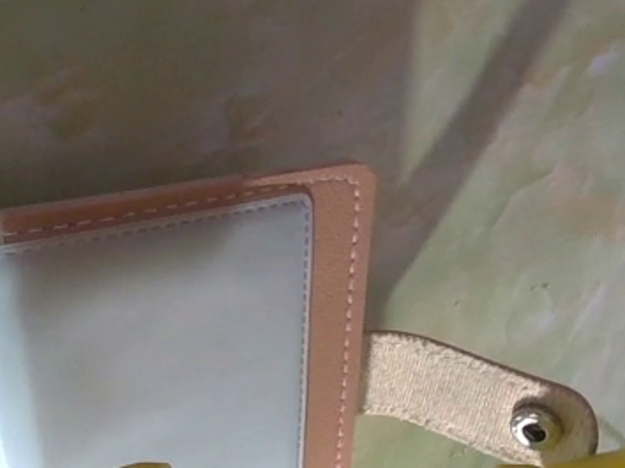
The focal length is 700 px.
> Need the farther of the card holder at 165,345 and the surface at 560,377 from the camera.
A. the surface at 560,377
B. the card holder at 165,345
A
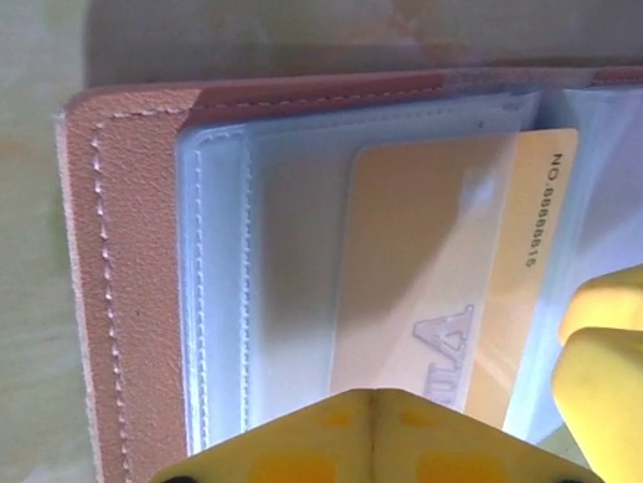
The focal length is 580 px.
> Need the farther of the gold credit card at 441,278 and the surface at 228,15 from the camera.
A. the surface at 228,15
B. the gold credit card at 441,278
B
